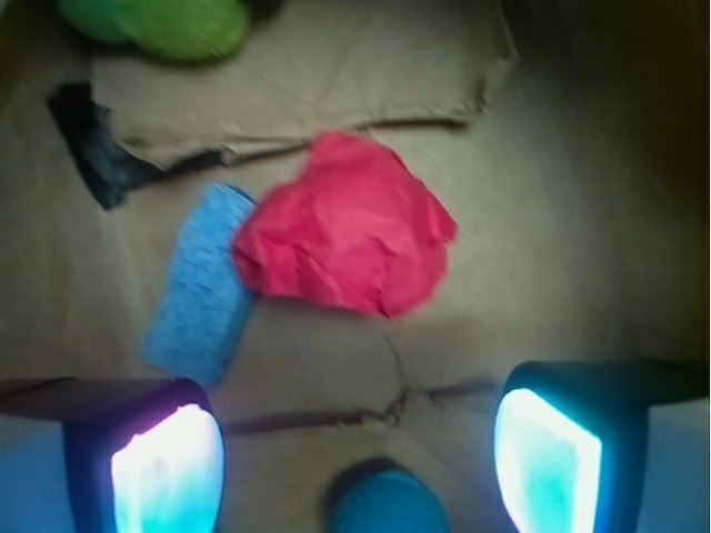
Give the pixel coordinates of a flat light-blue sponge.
200,289
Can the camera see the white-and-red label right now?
No
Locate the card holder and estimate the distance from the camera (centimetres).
I can't see the card holder here.
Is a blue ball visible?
Yes
